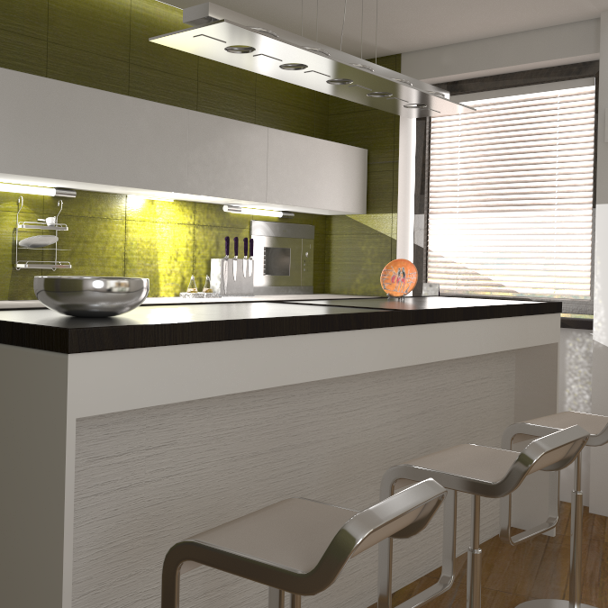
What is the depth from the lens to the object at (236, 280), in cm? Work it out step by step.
Opposite edges: (209, 276), (252, 276)
Physical size across the view: about 25.2 cm
Size in pixels = 252 - 209 = 43 px
Focal length: about 800 px
Depth = focal length * physical size / size in pixels = 800 * 25.2 / 43 = 468.8 cm
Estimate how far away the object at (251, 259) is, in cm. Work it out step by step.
Opposite edges: (251, 237), (250, 276)
Physical size across the view: about 22.9 cm
Size in pixels = sqrt((251 - 250)^2 + (276 - 237)^2) = 39 px
Depth = focal length * physical size / size in pixels = 800 * 22.9 / 39 = 469.7 cm
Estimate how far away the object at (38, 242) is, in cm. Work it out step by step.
Opposite edges: (18, 243), (58, 240)
Physical size across the view: about 18.6 cm
Size in pixels = sqrt((58 - 18)^2 + (243 - 240)^2) = 40 px
Depth = focal length * physical size / size in pixels = 800 * 18.6 / 40 = 372.0 cm
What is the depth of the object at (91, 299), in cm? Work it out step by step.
Opposite edges: (36, 296), (147, 296)
Physical size across the view: about 30.3 cm
Size in pixels = 147 - 36 = 111 px
Depth = focal length * physical size / size in pixels = 800 * 30.3 / 111 = 218.4 cm
